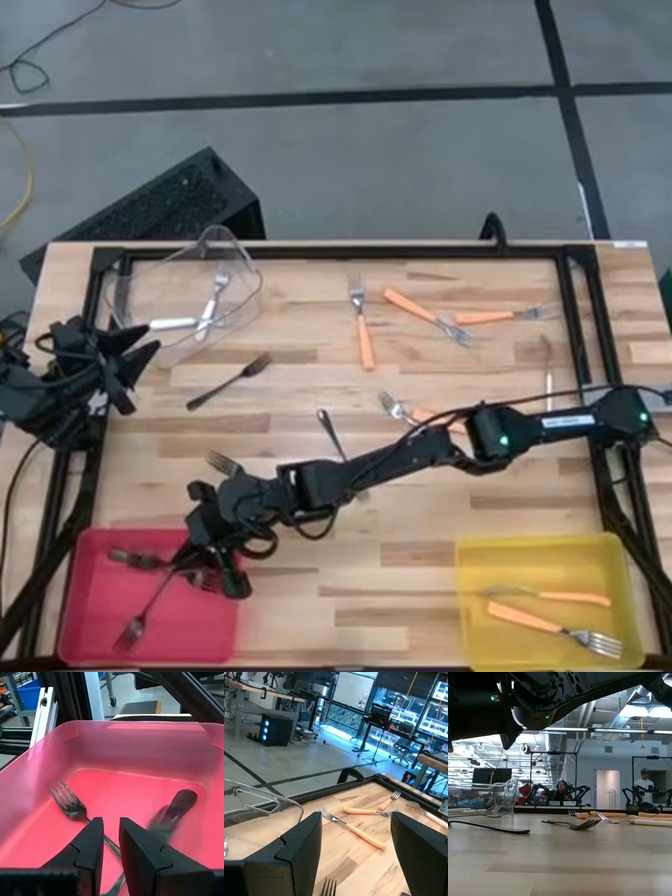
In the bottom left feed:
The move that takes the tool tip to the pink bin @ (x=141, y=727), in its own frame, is five centimetres to the right, four centimetres up and fourteen centimetres forward.
